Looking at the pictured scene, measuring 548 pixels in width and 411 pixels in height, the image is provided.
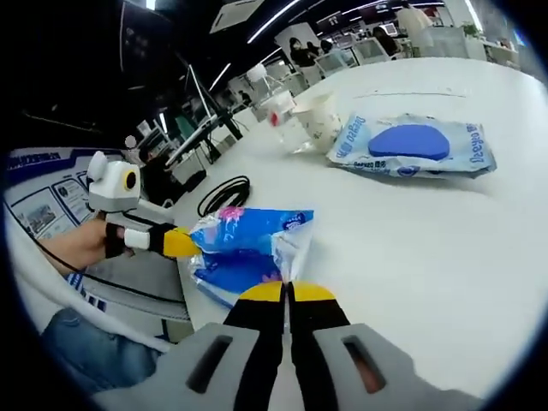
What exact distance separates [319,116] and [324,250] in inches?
6.86

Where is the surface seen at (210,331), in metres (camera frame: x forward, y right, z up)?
(0.049, -0.026, -0.048)

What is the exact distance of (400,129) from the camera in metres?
0.193

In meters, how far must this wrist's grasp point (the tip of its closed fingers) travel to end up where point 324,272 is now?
0.031

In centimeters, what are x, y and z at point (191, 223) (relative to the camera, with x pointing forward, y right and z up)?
(38.9, -21.7, -5.4)

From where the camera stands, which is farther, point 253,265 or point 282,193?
point 282,193

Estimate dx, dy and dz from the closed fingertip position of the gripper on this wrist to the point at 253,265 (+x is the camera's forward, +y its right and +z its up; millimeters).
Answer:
(17, -36, 1)

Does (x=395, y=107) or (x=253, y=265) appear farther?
(x=395, y=107)

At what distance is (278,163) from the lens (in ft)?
1.127

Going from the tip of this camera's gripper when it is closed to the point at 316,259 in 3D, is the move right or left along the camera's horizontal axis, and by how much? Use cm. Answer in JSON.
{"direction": "right", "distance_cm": 2.0}

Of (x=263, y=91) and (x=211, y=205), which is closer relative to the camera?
(x=263, y=91)

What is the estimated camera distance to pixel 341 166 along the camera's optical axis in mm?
231

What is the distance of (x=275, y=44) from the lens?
3.736 meters

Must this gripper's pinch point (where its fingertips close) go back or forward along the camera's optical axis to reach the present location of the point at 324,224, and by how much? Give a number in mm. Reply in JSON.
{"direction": "forward", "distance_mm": 56}

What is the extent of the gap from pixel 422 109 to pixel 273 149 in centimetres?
33.7

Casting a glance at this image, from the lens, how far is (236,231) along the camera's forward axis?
0.528 feet

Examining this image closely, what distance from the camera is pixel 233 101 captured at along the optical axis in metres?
4.541

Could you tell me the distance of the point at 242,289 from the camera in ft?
0.465

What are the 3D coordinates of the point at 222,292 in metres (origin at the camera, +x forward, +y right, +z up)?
(0.150, -0.058, -0.088)

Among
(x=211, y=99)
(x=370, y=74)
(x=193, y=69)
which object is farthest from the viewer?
(x=211, y=99)

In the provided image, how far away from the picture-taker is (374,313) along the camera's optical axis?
0.097m

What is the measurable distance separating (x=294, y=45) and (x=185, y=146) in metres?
3.476

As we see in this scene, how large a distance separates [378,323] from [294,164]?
0.264 meters

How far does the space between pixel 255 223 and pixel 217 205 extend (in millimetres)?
209

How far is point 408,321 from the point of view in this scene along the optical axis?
3.09 inches

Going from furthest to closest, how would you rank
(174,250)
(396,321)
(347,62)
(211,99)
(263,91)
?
1. (347,62)
2. (211,99)
3. (263,91)
4. (174,250)
5. (396,321)

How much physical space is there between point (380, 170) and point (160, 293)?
0.345m
